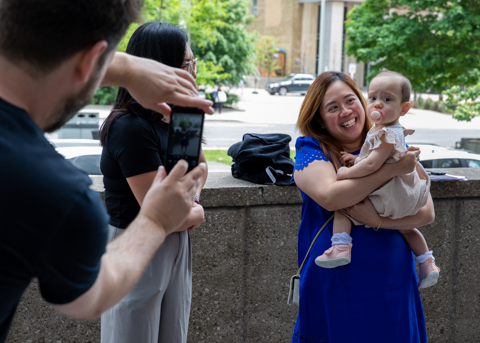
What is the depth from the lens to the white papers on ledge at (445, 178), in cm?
359.2
